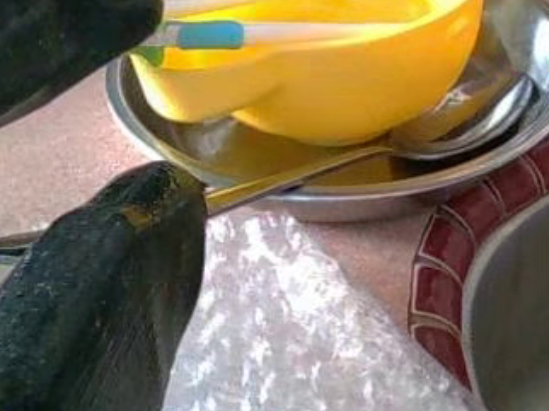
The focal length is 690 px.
the spoon seen at 382,150 depth value (inches) = 8
range the spoon seen at 382,150 to pixel 490,79 (inches) = 2
distance from pixel 213,96 to pixel 479,195 (inches) = 4
camera-to-pixel 541,256 distance (inches) = 10
